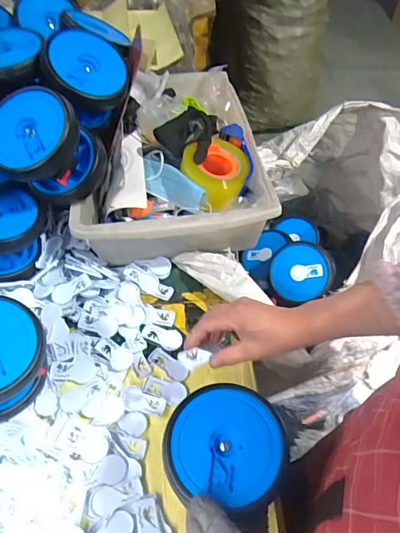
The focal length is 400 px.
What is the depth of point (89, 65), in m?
0.613
